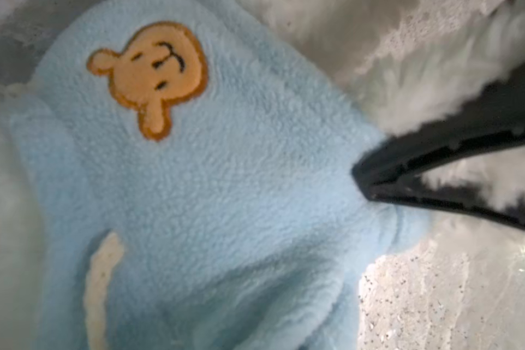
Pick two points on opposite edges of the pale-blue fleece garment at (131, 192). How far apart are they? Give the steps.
Actual size ≈ 10.6 cm
Edge pixels: (10, 132), (357, 304)
Apparent size = √((357 − 10)² + (304 − 132)²) = 387 px
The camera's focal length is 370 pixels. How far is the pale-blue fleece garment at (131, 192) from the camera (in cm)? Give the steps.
Distance = focal length × actual size ÷ apparent size = 370 × 10.6 ÷ 387 = 10.1 cm
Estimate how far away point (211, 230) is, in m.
0.099
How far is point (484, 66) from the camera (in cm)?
8.3
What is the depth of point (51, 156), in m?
0.101
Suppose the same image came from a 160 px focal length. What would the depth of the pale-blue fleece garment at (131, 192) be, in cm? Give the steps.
Distance = focal length × actual size ÷ apparent size = 160 × 10.6 ÷ 387 = 4.4 cm
